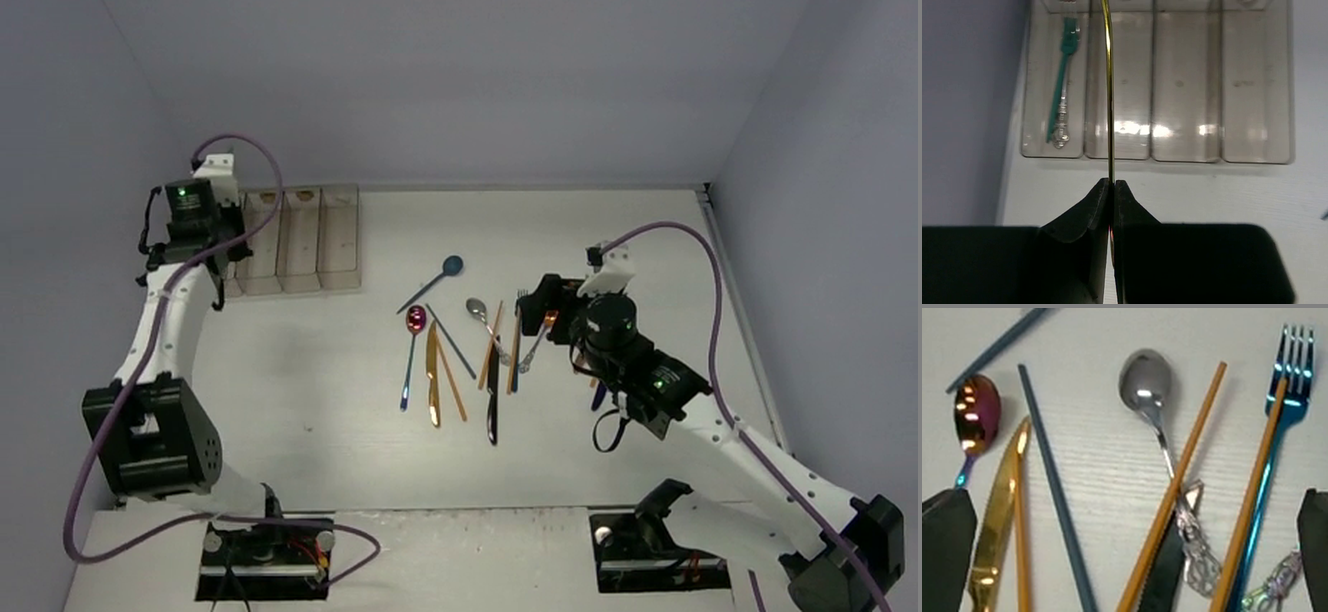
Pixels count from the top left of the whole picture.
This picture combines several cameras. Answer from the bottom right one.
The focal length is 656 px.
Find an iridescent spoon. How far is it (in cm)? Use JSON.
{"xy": [975, 414], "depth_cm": 42.5}
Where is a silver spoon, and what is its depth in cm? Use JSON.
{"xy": [1146, 383], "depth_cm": 40.2}
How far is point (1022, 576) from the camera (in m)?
0.390
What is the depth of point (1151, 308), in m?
0.437
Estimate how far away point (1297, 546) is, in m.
0.348
